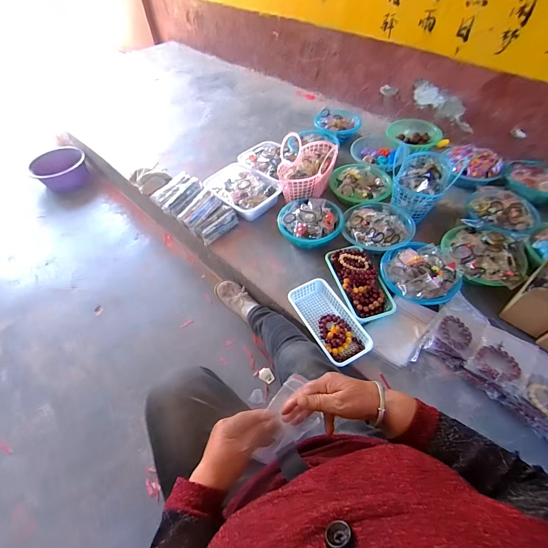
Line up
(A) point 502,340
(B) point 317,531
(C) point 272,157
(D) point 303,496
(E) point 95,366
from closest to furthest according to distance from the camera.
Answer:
(B) point 317,531 < (D) point 303,496 < (A) point 502,340 < (E) point 95,366 < (C) point 272,157

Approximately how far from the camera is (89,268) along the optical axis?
1.306 meters

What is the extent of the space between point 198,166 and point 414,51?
1110 mm

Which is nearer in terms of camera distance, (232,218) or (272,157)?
(232,218)

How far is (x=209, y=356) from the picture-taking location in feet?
3.343

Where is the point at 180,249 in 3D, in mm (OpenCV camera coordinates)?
(-413, -106, 1325)

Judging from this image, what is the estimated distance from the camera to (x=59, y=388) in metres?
0.968

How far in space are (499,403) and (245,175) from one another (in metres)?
1.101

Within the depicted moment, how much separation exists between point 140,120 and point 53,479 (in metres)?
1.782

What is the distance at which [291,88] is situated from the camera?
1.878 metres

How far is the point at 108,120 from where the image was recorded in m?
1.870

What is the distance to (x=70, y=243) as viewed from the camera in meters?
1.423

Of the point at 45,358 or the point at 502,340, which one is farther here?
the point at 45,358

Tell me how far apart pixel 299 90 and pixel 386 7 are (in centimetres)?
62.1

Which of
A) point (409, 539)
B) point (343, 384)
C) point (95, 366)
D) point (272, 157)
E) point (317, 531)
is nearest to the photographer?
point (409, 539)

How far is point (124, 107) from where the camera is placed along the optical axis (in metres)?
1.944

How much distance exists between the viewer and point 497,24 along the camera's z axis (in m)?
1.127

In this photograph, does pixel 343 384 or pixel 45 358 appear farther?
pixel 45 358

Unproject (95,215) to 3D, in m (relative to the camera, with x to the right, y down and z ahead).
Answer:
(-0.908, -0.293, 1.542)

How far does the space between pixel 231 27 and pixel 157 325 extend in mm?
2092

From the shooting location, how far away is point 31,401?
957mm

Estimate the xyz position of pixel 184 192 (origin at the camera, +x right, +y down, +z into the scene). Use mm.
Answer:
(-335, -300, 1130)

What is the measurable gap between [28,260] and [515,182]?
6.672 feet
